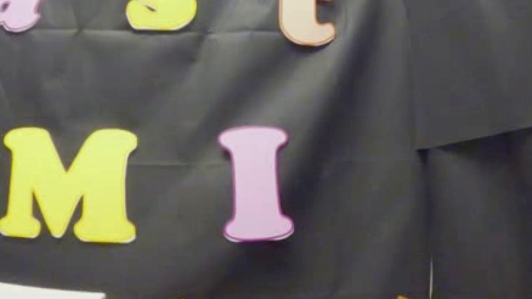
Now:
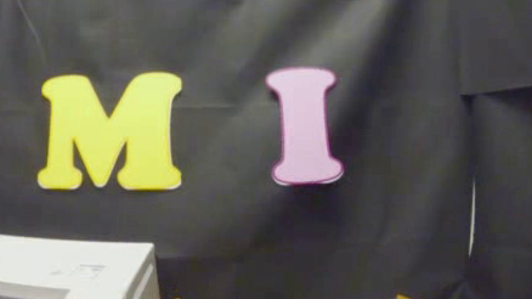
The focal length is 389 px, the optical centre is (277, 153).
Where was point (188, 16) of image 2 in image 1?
[145, 73]
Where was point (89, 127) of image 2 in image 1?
[47, 179]
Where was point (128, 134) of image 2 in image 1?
[84, 188]
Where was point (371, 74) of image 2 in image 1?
[324, 131]
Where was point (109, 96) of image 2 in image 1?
[68, 150]
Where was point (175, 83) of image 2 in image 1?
[131, 140]
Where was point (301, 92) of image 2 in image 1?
[253, 151]
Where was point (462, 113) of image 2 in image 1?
[417, 167]
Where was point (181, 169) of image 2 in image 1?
[135, 224]
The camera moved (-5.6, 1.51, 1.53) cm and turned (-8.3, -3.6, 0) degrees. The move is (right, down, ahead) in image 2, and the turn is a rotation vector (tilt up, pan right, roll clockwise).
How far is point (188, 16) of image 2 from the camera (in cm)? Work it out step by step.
Same point in image 1: (145, 73)
Lens distortion: too large to triangulate
Estimated depth ≈ 85.9 cm
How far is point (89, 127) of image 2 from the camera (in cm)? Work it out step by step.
Same point in image 1: (47, 179)
Lens distortion: too large to triangulate
Estimated depth ≈ 80.7 cm
